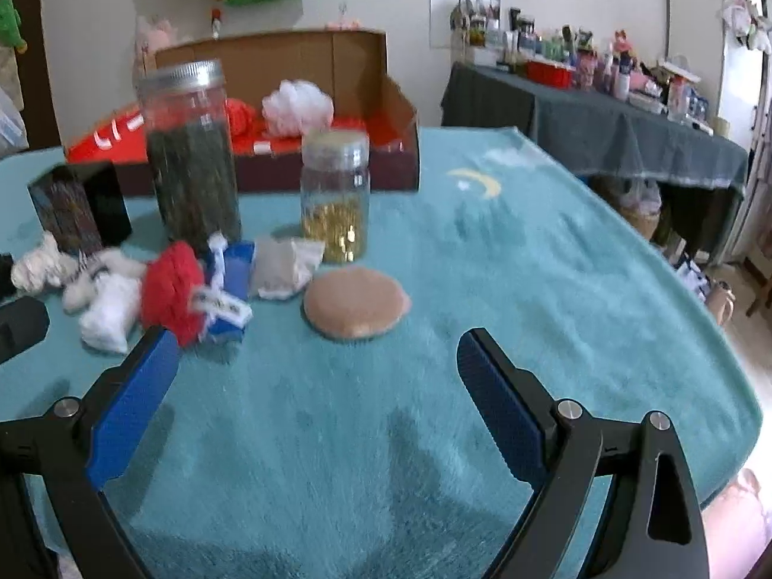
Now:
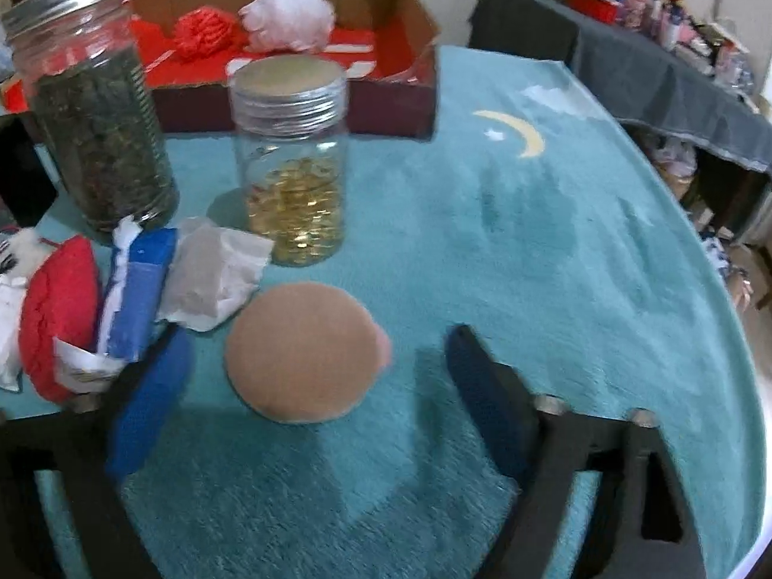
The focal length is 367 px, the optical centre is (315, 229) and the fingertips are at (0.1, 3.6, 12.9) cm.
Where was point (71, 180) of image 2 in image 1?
[176, 203]
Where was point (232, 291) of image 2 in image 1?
[301, 275]
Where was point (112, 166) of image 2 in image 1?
[209, 196]
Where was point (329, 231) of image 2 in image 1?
[358, 241]
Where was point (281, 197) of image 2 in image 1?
[326, 219]
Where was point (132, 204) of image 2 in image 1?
[217, 226]
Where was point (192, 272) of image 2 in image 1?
[272, 264]
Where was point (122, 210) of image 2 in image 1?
[211, 229]
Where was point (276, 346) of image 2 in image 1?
[339, 296]
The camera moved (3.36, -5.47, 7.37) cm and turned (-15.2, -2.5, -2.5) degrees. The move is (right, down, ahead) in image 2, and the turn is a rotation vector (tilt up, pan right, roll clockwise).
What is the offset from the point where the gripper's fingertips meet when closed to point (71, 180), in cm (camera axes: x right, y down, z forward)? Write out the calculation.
In image 1: (176, 203)
Lens distortion: too large to triangulate
Estimated depth ≈ 13.9 cm
Right of the camera ≈ -11.1 cm
Down from the camera ≈ -2.2 cm
Offset = (right, down, depth) - fingertips = (-11.1, -2.2, 13.9) - (0.1, 3.6, 12.9) = (-11.2, -5.8, 1.0) cm
If I closed now, would that point be between the fingertips? no
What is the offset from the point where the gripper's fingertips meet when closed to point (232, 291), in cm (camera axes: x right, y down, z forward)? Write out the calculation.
In image 1: (301, 275)
Lens distortion: small
With the camera's turn undone = (301, 275) rotated by (15.2, 2.5, 2.5) degrees = (317, 177)
Disparity in y = 177 - 291 = -114 px
Pixels from centre = 177 - 229 = -52 px
Depth = (focal length * move down - pixels from centre * move ahead) / disparity = (367 * (-5.47) - (-52) * 7.37) / (-114) = (-2007.49 - (-383.24)) / (-114) = -1624.25 / (-114) = 14.2 cm
Right of the camera = (x - centre x) * depth / focal length = (232 - 315) * 14.2 / 367 = -3.2 cm
Down from the camera = (y - centre y) * depth / focal length = (291 - 229) * 14.2 / 367 = 2.4 cm
Offset = (right, down, depth) - fingertips = (-3.2, 2.4, 14.2) - (0.1, 3.6, 12.9) = (-3.3, -1.2, 1.3) cm
If I closed now, would that point be between the fingertips? no
